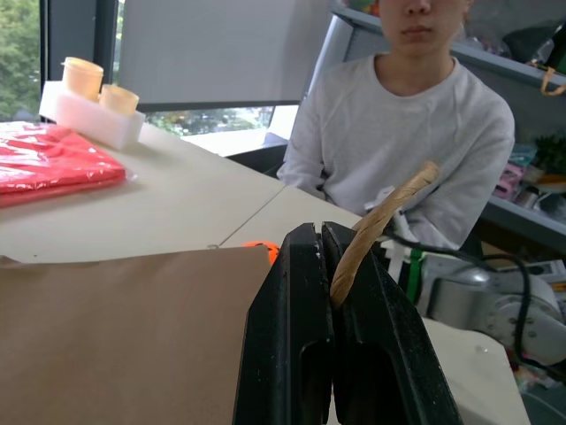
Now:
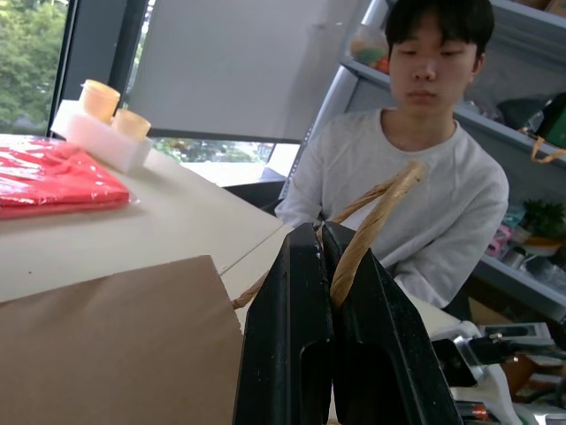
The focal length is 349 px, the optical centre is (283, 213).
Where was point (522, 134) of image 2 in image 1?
[530, 66]
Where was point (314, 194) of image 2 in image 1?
[314, 152]
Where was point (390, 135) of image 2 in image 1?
[385, 82]
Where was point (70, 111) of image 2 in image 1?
[55, 92]
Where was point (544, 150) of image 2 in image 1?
[555, 81]
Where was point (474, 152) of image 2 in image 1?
[475, 89]
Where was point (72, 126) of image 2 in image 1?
[59, 107]
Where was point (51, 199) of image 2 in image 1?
[47, 183]
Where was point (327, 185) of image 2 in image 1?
[327, 142]
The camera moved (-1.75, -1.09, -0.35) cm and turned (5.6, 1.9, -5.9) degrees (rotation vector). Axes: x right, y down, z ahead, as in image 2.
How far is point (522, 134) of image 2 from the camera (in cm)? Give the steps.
Match in image 1: (530, 66)
Lens distortion: small
Corrected for the turn = (530, 66) rotated by (-5.6, -1.9, 5.9) degrees = (517, 131)
Disparity in x = 517 - 522 = -5 px, too small to triangulate
Estimated depth ≈ 121.4 cm
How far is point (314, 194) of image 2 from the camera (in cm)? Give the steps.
Match in image 1: (314, 152)
Lens distortion: small
Corrected for the turn = (314, 152) rotated by (-5.6, -1.9, 5.9) degrees = (306, 190)
Disparity in x = 306 - 314 = -8 px, too small to triangulate
Estimated depth ≈ 91.9 cm
